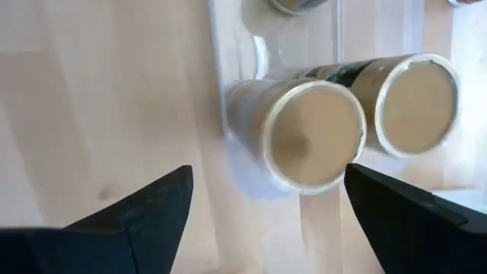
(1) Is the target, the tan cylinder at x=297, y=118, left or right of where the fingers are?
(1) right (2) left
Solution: (1)
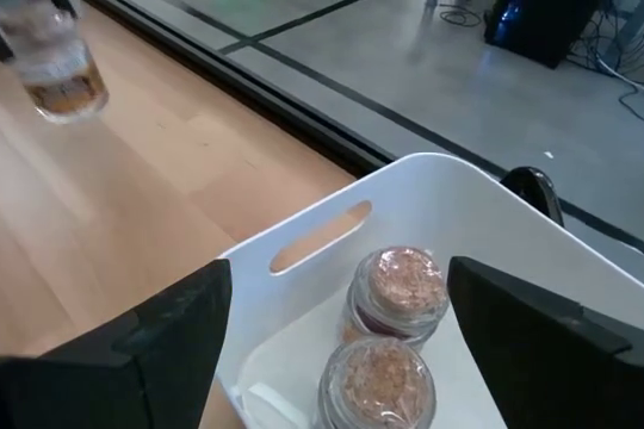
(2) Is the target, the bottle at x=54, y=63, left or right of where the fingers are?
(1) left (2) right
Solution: (1)
